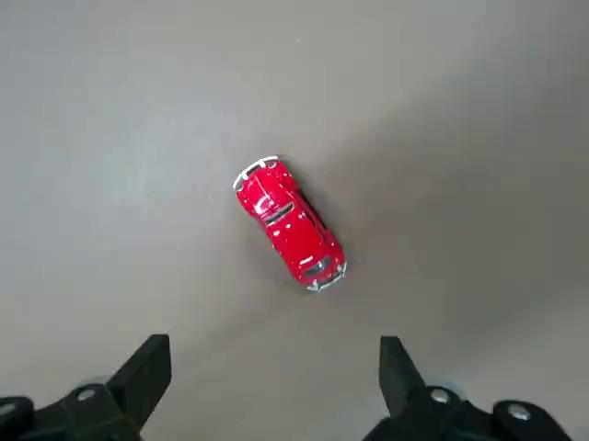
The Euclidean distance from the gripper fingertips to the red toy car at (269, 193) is 13.7cm.
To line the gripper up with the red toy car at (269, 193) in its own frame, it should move 1.4cm to the left and 6.0cm up.
